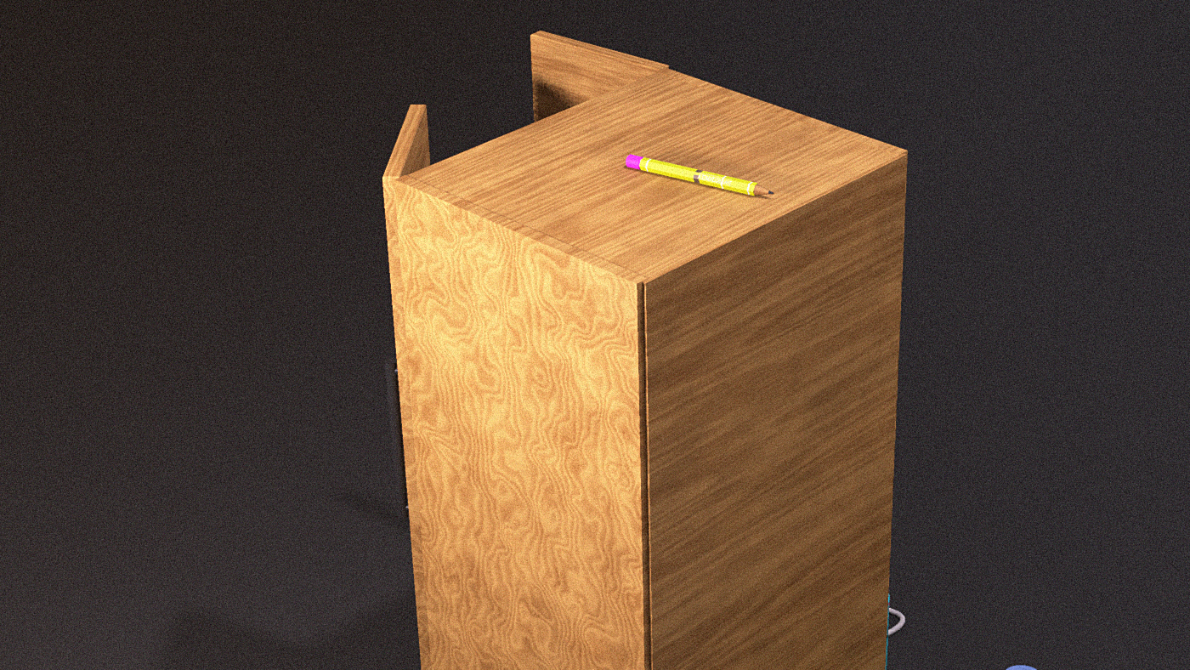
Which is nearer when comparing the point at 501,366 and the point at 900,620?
the point at 501,366

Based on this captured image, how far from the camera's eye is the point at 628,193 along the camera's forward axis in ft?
5.879

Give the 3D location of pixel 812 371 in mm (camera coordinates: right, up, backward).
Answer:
(178, -30, -1848)

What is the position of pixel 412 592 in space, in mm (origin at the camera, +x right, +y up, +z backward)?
(-197, -278, -2444)

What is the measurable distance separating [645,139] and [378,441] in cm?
93.7

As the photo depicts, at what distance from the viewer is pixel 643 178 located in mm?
1816

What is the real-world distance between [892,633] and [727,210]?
0.748 meters

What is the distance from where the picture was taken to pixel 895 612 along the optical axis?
238.0 cm

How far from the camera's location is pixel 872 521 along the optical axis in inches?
78.43

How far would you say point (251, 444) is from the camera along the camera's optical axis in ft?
8.939

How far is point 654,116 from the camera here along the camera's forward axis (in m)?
1.925

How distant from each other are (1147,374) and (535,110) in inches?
40.93

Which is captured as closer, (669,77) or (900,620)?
(669,77)

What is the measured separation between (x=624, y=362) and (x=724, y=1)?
94.69 inches

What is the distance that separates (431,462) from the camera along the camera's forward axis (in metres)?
1.937

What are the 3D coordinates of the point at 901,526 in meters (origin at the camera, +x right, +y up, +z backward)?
(0.343, -0.215, -2.530)

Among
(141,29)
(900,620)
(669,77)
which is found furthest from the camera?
(141,29)

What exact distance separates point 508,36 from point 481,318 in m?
2.140

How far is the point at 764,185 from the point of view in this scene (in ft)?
5.898

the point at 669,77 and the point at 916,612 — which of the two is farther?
the point at 916,612

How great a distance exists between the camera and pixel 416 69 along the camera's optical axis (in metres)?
3.770

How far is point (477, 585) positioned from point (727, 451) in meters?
0.288

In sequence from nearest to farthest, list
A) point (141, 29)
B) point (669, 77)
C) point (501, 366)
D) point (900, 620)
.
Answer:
point (501, 366) → point (669, 77) → point (900, 620) → point (141, 29)
